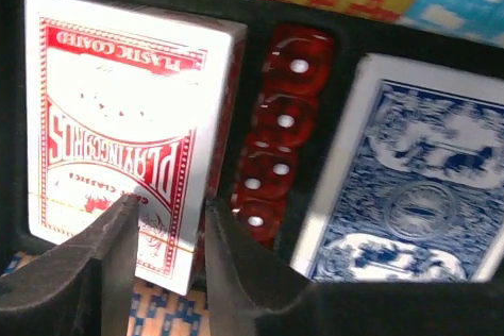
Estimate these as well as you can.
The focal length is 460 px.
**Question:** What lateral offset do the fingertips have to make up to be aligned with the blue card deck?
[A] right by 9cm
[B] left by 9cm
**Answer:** [A] right by 9cm

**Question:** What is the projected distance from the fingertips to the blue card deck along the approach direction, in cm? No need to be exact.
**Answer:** 1cm.

